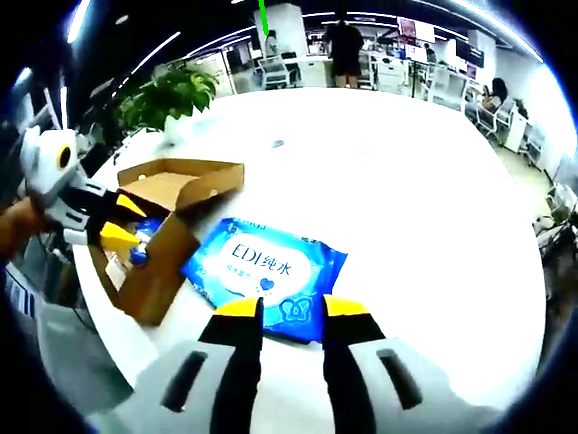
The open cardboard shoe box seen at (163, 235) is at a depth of 20.0 centimeters.
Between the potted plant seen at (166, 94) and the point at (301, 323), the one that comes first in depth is the point at (301, 323).
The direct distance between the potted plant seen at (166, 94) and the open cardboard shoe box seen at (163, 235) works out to 54.8 centimeters.
